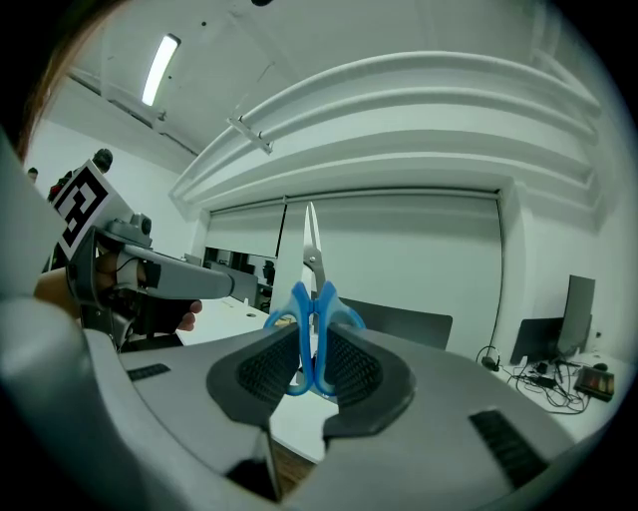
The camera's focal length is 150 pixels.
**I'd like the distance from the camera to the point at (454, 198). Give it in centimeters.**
I'd say 79.1 centimeters.

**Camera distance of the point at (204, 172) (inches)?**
59.4 inches, roughly.

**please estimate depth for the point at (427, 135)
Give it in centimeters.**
The point at (427, 135) sits about 67.8 centimeters away.

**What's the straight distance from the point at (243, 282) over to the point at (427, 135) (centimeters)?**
About 171.4 centimeters apart.

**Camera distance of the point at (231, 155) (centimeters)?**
It's about 117.0 centimeters away.

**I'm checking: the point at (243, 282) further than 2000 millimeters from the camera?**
no

